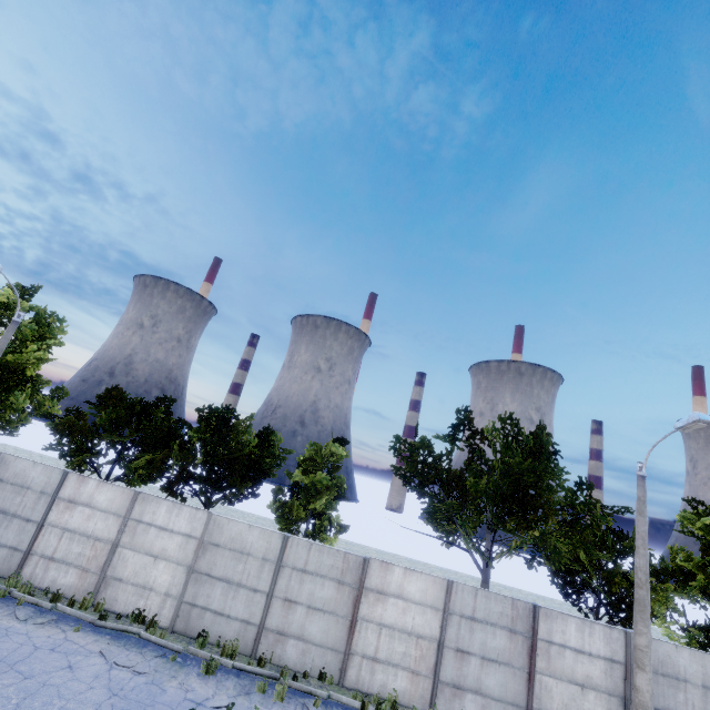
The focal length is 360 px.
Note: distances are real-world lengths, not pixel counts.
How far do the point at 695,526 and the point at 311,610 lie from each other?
1607 centimetres

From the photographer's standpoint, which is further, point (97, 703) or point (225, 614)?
point (225, 614)

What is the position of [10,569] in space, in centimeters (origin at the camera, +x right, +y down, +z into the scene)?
(-1195, 745, 1232)

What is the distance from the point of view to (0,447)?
3616 centimetres

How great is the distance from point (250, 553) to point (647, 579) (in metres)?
12.6

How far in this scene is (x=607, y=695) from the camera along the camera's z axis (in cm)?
1105

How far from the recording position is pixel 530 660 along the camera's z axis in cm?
1134

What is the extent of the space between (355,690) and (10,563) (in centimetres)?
1254

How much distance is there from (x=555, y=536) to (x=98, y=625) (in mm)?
17023

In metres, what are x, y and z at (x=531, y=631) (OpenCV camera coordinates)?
(5.79, 9.06, 11.62)

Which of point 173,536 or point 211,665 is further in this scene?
point 173,536

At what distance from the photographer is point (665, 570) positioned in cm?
1502

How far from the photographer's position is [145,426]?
56.9ft

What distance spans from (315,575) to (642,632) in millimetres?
9937

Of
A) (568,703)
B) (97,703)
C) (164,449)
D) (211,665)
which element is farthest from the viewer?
(164,449)

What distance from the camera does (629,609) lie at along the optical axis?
1585cm

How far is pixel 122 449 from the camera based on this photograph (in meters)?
18.0

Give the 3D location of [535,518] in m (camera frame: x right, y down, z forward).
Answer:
(6.17, 5.60, 12.16)

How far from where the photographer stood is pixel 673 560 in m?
15.5

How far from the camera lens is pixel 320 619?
38.4 feet

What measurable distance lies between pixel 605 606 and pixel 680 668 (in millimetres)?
4368

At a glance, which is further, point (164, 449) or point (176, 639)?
point (164, 449)

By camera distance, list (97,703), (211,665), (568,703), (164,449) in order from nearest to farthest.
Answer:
(97,703) → (211,665) → (568,703) → (164,449)
